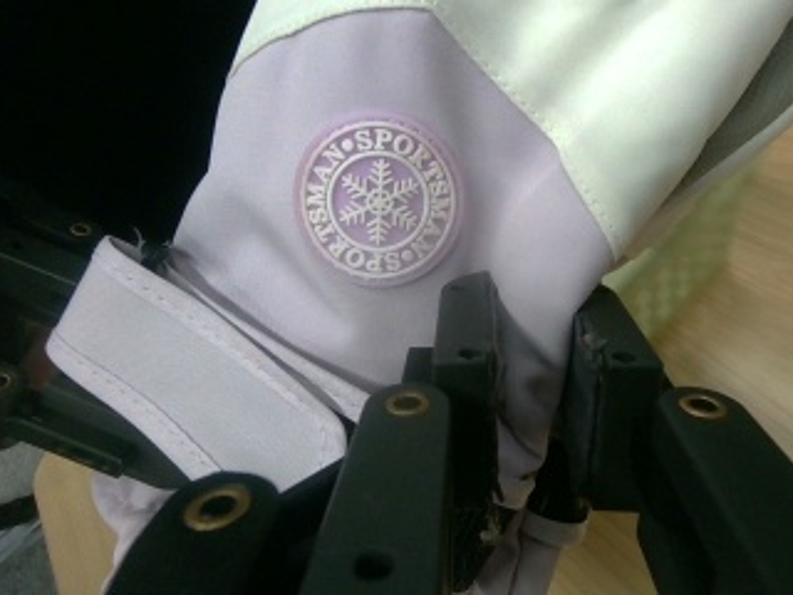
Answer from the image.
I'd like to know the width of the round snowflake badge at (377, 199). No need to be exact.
3 centimeters
